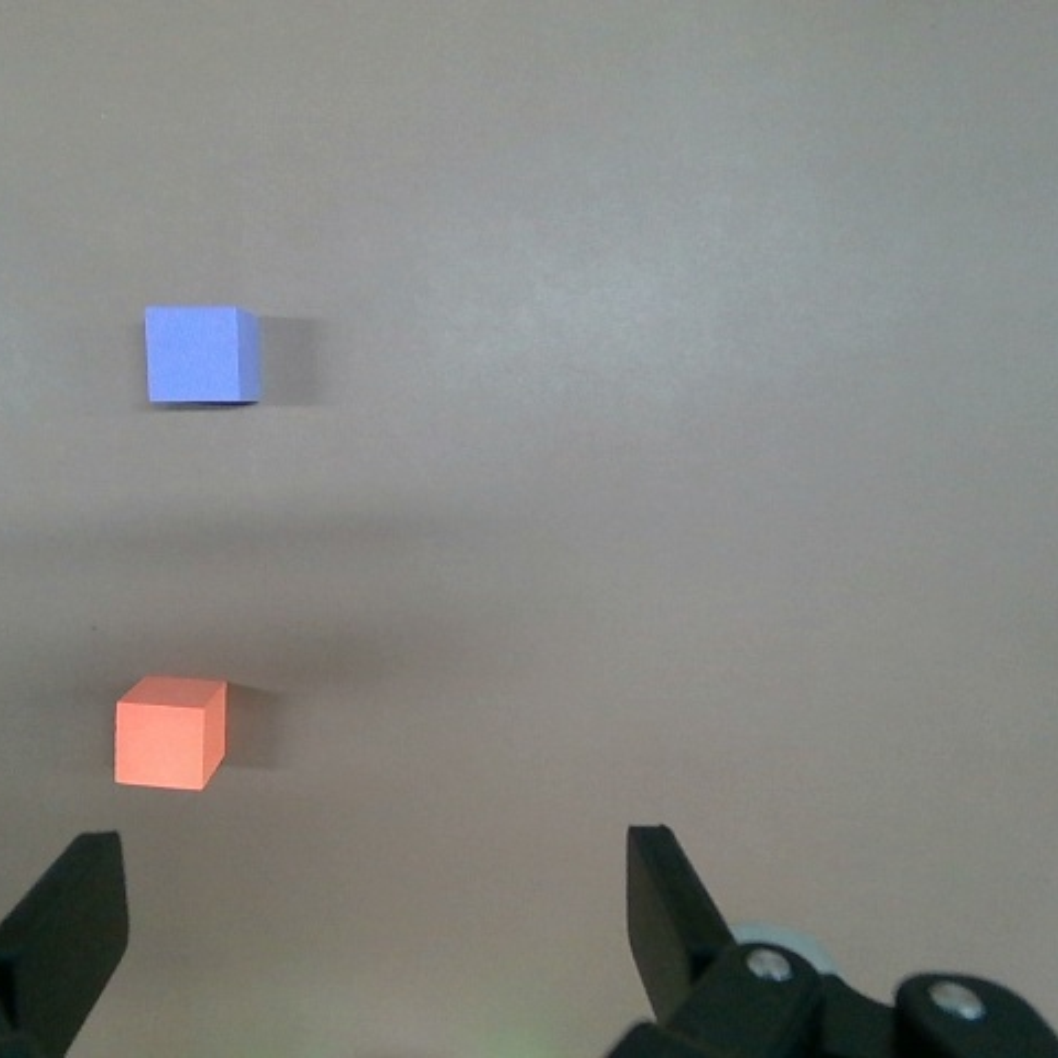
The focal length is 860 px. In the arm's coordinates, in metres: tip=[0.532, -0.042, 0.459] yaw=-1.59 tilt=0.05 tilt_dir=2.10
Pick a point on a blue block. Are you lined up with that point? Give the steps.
Blue block: pixel (203, 347)
Spot straight below the gripper: (441, 523)
Offset right in the image ~ -0.149 m
Offset up in the image ~ 0.123 m
Image right, in the arm's axes = (cos(yaw), sin(yaw)) = (cos(-1.59), sin(-1.59)) = (-0.019, -1.000)
Image up, in the arm's axes = (-sin(yaw), cos(yaw)) = (1.000, -0.019)
Move = offset right * image right + offset up * image up = -0.149 * (-0.019, -1.000) + 0.123 * (1.000, -0.019) = (0.126, 0.147) m
Target = tip + move = (0.532, -0.042) + (0.126, 0.147) = (0.658, 0.105) m
Length of the move = sqrt(0.126**2 + 0.147**2) = 0.194 m
Lined up (within 0.02 m)? 0.194 >= 0.02, so no
